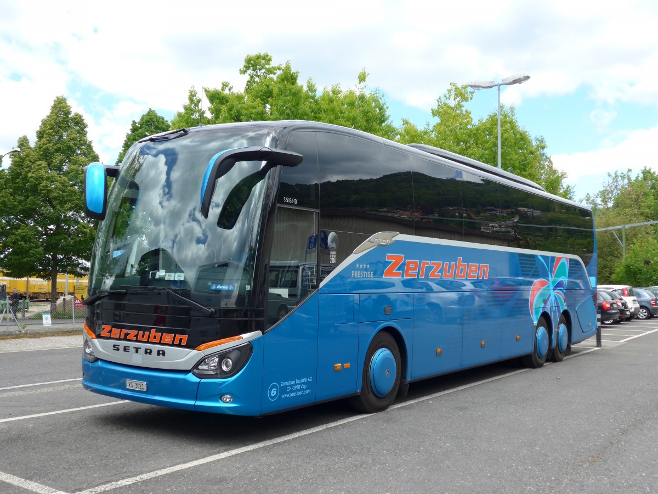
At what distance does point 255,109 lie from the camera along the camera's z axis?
28266mm

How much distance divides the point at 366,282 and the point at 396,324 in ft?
3.03

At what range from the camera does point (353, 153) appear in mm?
8148

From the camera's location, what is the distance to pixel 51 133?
35875 mm

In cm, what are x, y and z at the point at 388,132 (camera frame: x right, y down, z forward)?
(293, -562, 3177)

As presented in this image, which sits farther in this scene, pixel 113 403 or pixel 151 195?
pixel 113 403

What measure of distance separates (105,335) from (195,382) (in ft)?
4.48

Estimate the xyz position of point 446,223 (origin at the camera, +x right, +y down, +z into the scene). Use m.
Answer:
(1.85, -0.37, 10.13)

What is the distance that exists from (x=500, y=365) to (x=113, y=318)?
9895 millimetres

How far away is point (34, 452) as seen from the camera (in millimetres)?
5988

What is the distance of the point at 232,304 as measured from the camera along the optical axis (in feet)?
20.8

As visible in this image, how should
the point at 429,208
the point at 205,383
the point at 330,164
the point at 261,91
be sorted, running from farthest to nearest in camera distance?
the point at 261,91
the point at 429,208
the point at 330,164
the point at 205,383

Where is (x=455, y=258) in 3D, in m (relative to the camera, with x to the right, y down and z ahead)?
(2.03, 0.18, 10.35)

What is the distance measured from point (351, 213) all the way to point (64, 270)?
2976 centimetres

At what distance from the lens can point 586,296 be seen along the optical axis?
16.8m

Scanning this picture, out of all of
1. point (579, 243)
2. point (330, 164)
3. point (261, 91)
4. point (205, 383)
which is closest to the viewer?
point (205, 383)

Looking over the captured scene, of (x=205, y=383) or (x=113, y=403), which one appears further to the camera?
(x=113, y=403)

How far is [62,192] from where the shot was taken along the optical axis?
33.3 m

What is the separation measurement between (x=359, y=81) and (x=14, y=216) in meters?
18.6

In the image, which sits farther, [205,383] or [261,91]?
[261,91]

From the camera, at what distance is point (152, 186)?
23.3 feet

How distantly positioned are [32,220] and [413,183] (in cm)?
2874

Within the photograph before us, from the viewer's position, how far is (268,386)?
6.55 m
